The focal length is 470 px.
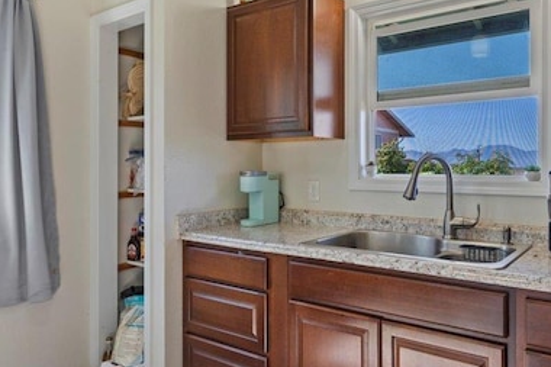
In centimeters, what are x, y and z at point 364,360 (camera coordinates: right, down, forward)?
(35, 68, 179)

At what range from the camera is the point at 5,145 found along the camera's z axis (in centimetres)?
250

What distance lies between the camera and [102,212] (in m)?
2.86

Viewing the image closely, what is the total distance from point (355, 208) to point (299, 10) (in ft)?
3.54

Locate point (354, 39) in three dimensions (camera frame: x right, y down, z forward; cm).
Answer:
(44, -79, 249)

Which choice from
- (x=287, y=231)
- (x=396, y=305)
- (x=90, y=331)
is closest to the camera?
(x=396, y=305)

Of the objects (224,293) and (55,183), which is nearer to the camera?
(224,293)

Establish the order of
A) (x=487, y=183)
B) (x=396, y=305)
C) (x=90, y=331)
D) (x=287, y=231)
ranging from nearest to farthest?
(x=396, y=305)
(x=487, y=183)
(x=287, y=231)
(x=90, y=331)

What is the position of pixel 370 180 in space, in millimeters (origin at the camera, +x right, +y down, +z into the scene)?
(518, -17, 2475)

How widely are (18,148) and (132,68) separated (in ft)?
2.62

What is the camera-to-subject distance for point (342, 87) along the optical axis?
2528 mm

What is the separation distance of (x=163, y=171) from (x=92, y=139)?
0.72 meters

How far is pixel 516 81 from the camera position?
203cm

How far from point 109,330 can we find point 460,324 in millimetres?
2176

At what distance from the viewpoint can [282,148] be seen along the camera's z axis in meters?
2.87

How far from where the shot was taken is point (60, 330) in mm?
2816

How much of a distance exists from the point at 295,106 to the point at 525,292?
1381 millimetres

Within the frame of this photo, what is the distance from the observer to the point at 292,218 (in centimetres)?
280

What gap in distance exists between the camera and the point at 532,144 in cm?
201

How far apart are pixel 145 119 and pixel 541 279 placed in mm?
1964

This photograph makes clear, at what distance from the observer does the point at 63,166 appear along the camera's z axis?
278cm

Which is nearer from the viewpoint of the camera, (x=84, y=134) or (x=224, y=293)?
(x=224, y=293)

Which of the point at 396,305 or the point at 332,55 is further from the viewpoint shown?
the point at 332,55
